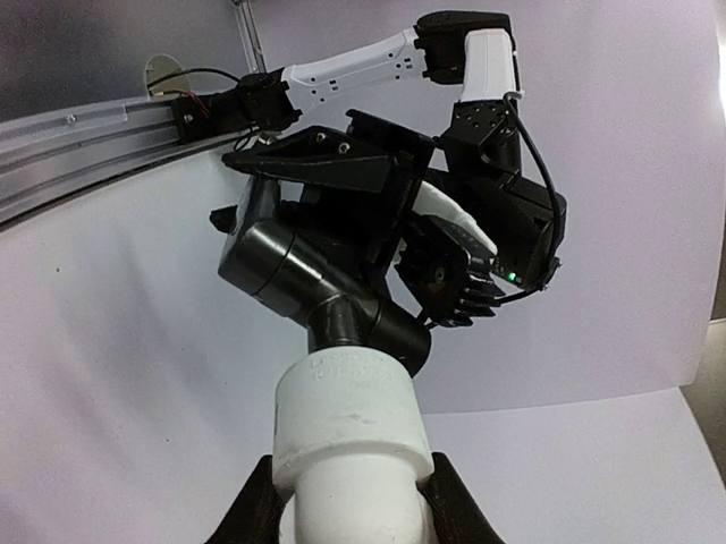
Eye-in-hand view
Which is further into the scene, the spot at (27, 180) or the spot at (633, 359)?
spot at (633, 359)
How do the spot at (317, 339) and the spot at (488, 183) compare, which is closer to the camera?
spot at (317, 339)
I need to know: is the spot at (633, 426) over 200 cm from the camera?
no
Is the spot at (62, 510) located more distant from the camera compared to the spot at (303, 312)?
yes
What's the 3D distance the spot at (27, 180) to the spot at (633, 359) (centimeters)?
116.7
